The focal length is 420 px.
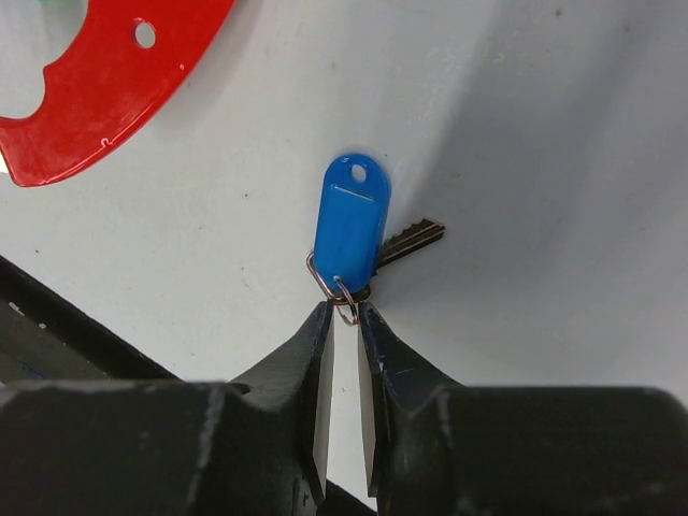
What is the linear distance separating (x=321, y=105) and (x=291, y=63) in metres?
0.015

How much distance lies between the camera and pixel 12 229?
24.5 centimetres

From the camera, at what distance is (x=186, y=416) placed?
33 millimetres

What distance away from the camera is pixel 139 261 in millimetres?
205

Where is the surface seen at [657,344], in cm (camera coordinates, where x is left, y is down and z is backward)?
(-8.6, 2.3, -11.6)

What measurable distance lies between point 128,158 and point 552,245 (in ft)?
0.539

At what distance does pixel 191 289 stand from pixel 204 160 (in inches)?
2.64

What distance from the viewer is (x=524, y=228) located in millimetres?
117

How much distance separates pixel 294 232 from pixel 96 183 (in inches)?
4.17

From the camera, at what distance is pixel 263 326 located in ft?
0.608

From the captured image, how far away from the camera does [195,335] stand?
213mm

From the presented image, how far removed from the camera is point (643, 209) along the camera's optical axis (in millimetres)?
103

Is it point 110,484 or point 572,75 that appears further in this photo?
point 572,75

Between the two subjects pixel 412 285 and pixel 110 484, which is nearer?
pixel 110 484

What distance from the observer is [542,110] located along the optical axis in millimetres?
103

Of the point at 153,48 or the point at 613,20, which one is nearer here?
the point at 613,20

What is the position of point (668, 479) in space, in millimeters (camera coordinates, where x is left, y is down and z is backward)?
(-23, 16, -30)

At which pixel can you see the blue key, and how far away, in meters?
(350, 231), 0.137 meters
